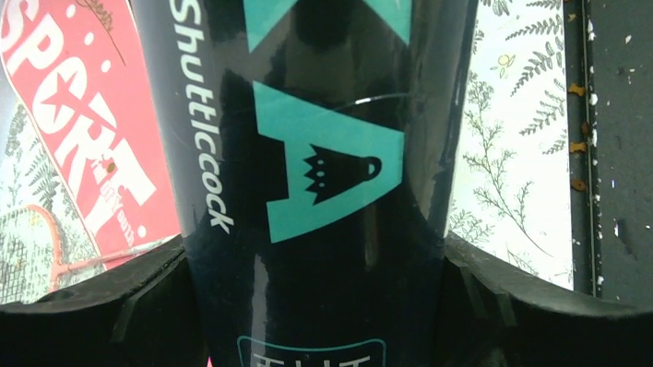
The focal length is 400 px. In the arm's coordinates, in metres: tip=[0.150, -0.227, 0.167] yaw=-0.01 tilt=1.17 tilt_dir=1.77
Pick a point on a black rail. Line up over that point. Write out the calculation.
Black rail: at (647, 133)
Spot straight below the gripper: (421, 247)
Gap right in the image ≈ 0.141 m
Gap up in the image ≈ 0.064 m
Image right, in the arm's axes = (cos(yaw), sin(yaw)) = (cos(-0.01), sin(-0.01)) = (1.000, -0.010)
Image up, in the arm's axes = (-sin(yaw), cos(yaw)) = (0.010, 1.000)
Move = gap right * image right + gap up * image up = 0.141 * (1.000, -0.010) + 0.064 * (0.010, 1.000) = (0.142, 0.063) m
New position = tip + move = (0.150, -0.227) + (0.142, 0.063) = (0.292, -0.164) m
Distance to move = sqrt(0.142^2 + 0.063^2) = 0.155 m
Lined up to begin with (within 0.02 m)? 0.155 >= 0.02, so no
